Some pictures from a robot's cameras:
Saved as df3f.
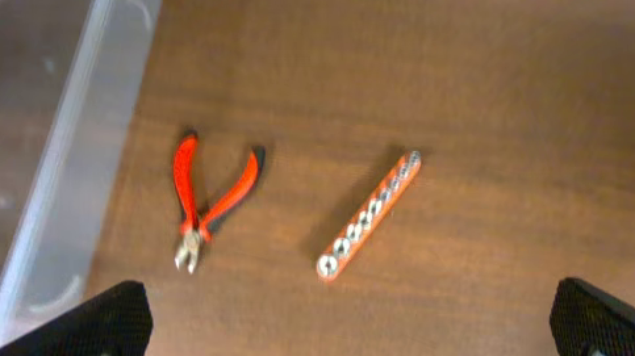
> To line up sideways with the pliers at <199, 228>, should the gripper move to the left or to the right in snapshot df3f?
Left.
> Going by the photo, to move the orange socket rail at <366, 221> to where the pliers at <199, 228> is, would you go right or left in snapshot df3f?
Left.
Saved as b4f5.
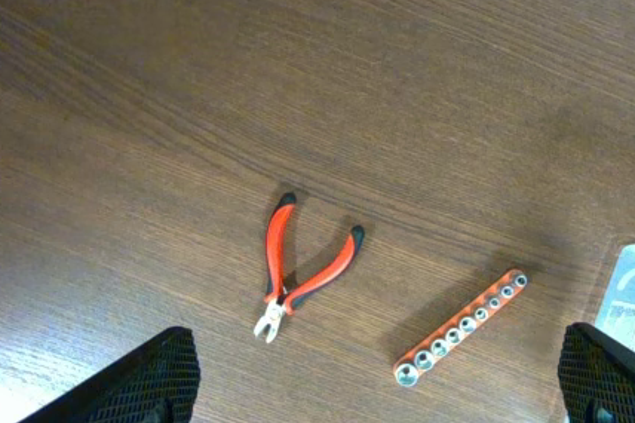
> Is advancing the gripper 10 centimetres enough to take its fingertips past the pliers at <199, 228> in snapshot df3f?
No.
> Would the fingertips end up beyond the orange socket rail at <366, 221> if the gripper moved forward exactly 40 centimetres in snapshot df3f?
Yes.
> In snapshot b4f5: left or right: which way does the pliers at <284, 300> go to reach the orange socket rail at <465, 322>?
Right.
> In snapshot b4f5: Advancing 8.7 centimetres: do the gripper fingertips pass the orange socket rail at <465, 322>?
No.
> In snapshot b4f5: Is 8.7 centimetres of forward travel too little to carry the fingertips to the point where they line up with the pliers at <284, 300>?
Yes.
